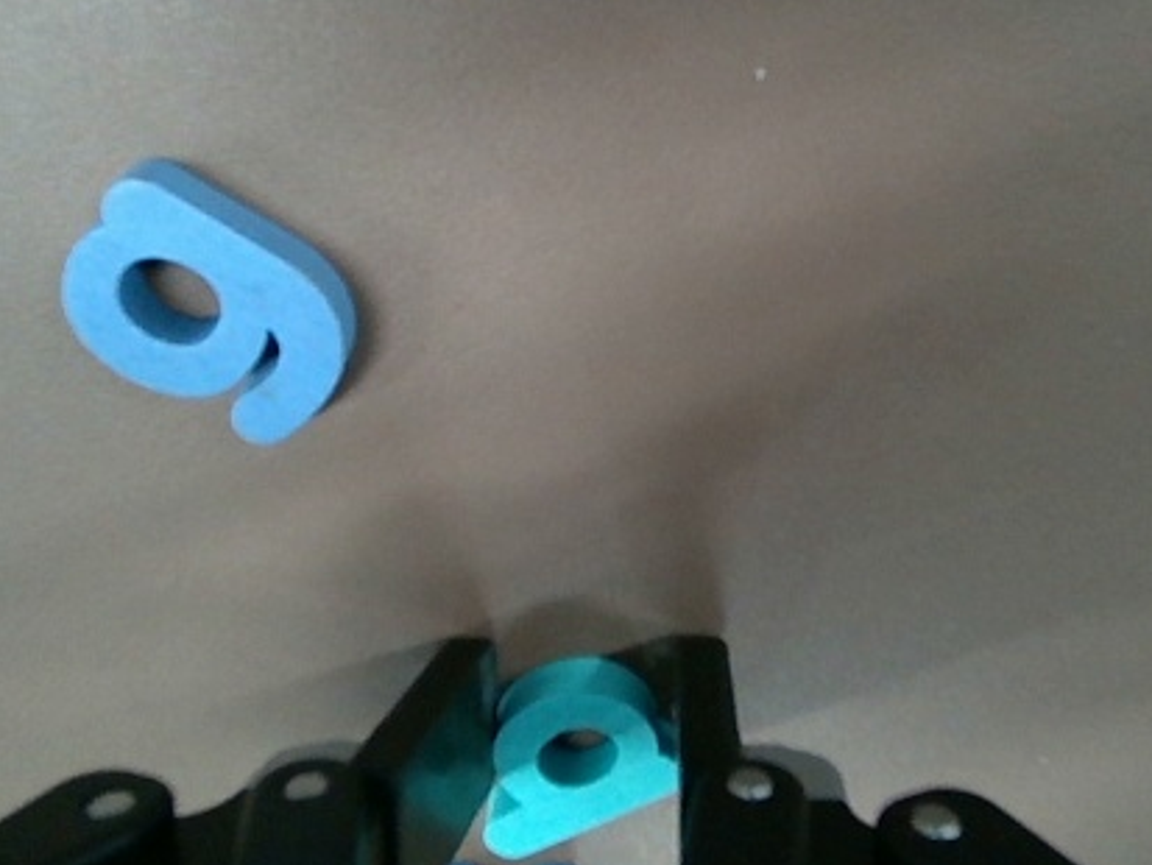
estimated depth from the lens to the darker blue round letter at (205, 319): 13.1 centimeters
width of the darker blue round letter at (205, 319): 3.2 centimeters
